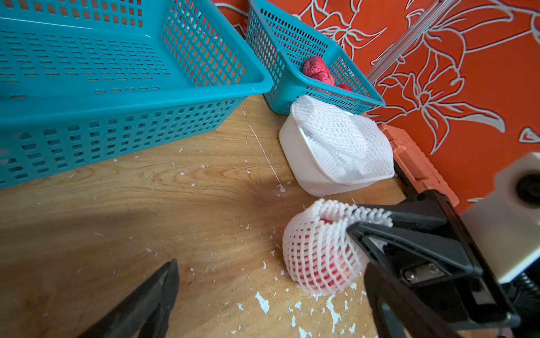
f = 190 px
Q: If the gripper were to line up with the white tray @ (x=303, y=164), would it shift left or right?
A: Right.
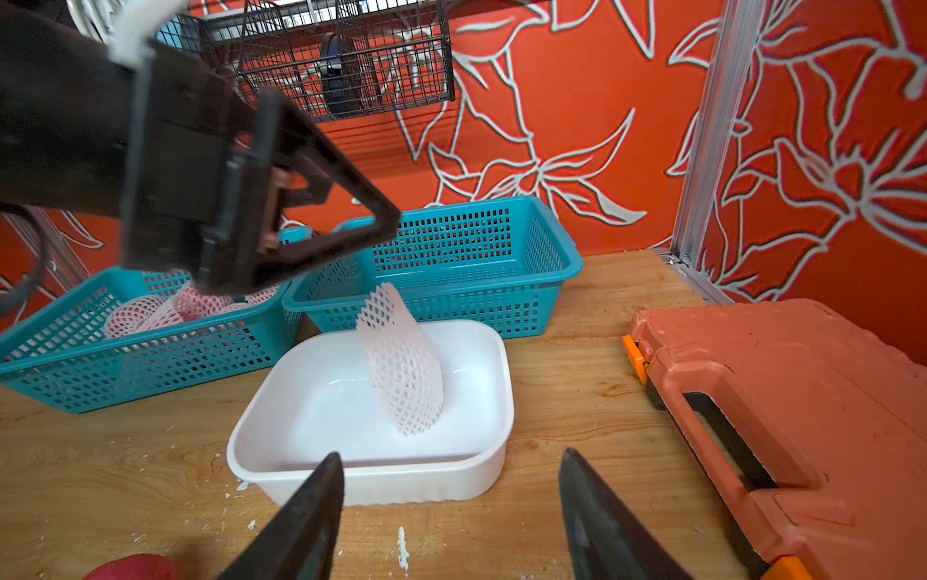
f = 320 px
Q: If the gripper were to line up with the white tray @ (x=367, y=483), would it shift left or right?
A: Left.
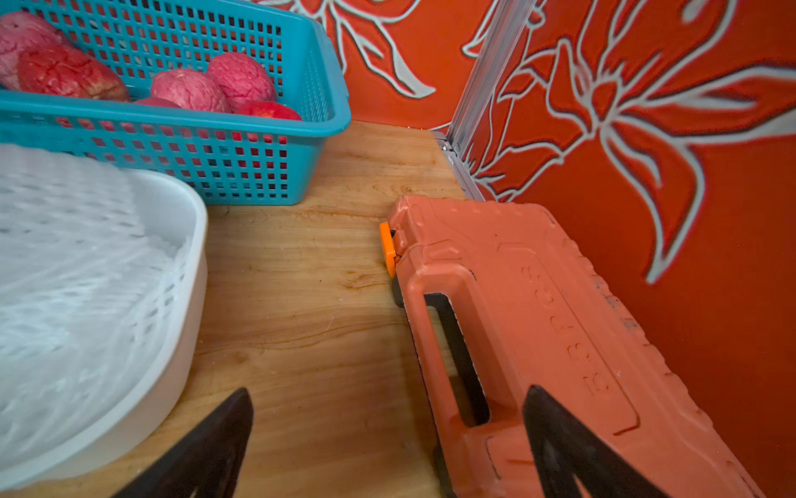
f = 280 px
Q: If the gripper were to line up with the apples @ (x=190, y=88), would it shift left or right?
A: Left.
